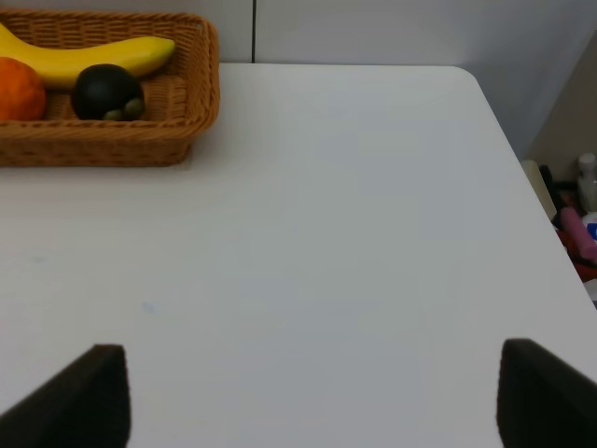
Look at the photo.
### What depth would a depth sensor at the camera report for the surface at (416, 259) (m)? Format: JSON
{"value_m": 0.481}

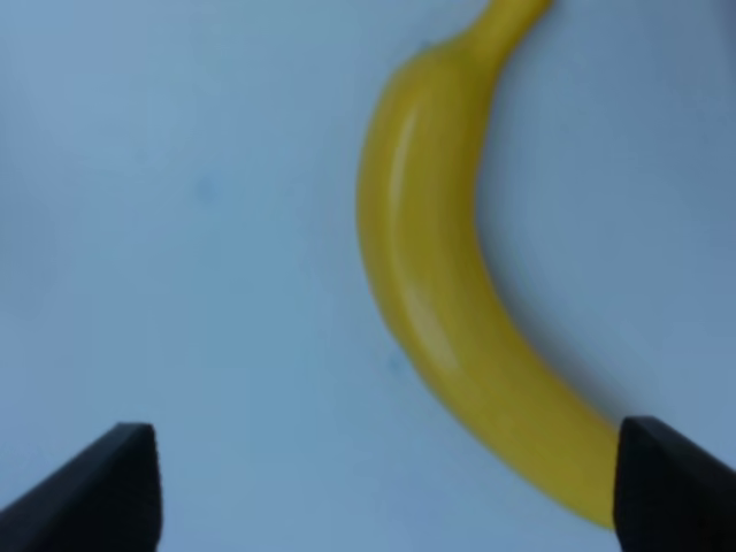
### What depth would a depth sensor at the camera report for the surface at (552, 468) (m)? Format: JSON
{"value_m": 0.232}

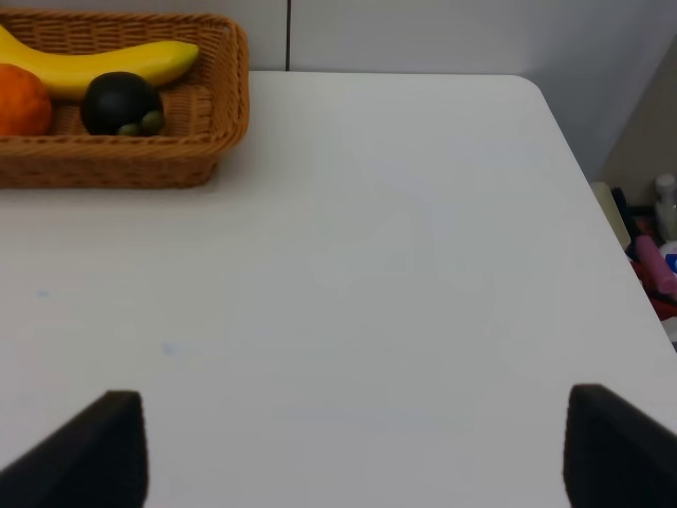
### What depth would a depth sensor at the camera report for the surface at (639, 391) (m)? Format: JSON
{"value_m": 0.435}

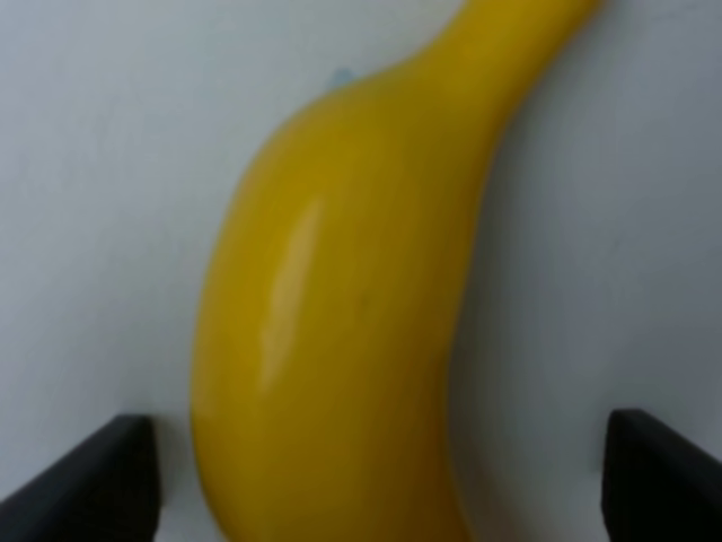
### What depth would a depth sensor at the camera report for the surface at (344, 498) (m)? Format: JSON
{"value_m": 0.094}

